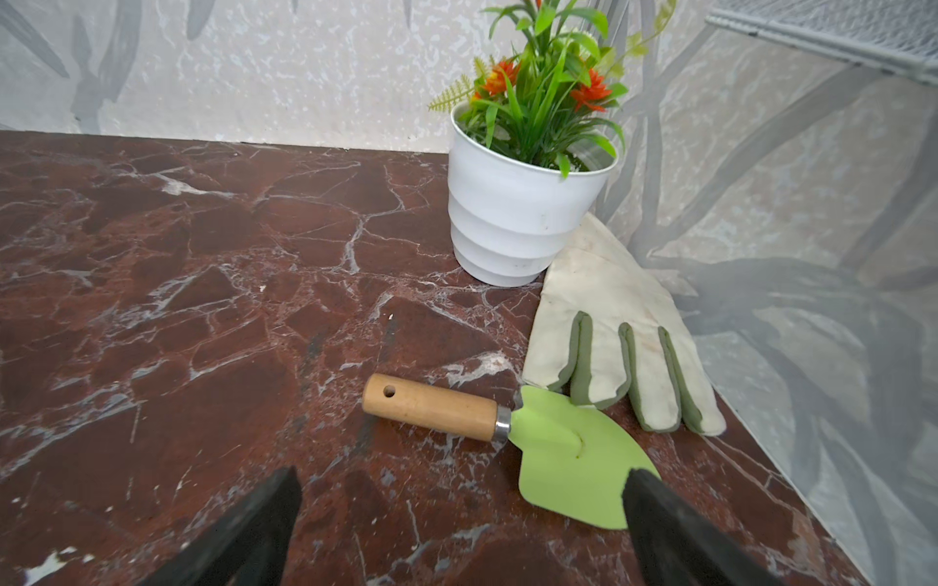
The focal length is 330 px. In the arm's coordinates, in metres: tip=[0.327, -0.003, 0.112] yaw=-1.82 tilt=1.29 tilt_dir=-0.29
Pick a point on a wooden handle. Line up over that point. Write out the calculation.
Wooden handle: at (398, 399)
Spot straight below the gripper: (428, 564)
Error right in the image ≈ -0.023 m
Error up in the image ≈ 0.070 m
Image right, in the arm's axes = (cos(yaw), sin(yaw)) = (cos(-1.82), sin(-1.82)) = (-0.247, -0.969)
Image up, in the arm's axes = (-sin(yaw), cos(yaw)) = (0.969, -0.247)
Move = error right × image right + error up × image up = -0.023 × (-0.247, -0.969) + 0.070 × (0.969, -0.247) = (0.074, 0.005) m
Target = tip + move = (0.327, -0.003) + (0.074, 0.005) = (0.401, 0.002) m
Distance to move = √(0.074² + 0.005²) = 0.074 m
Lined up already (within 0.02 m)? 0.074 ≥ 0.02, so no
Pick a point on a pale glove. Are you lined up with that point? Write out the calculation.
Pale glove: at (610, 336)
Spot straight below the gripper: (428, 564)
Error right in the image ≈ 0.137 m
Error up in the image ≈ 0.136 m
Image right, in the arm's axes = (cos(yaw), sin(yaw)) = (cos(-1.82), sin(-1.82)) = (-0.247, -0.969)
Image up, in the arm's axes = (-sin(yaw), cos(yaw)) = (0.969, -0.247)
Move = error right × image right + error up × image up = 0.137 × (-0.247, -0.969) + 0.136 × (0.969, -0.247) = (0.098, -0.166) m
Target = tip + move = (0.327, -0.003) + (0.098, -0.166) = (0.425, -0.169) m
Distance to move = √(0.098² + (-0.166)²) = 0.193 m
Lined up (within 0.02 m)? 0.193 ≥ 0.02, so no
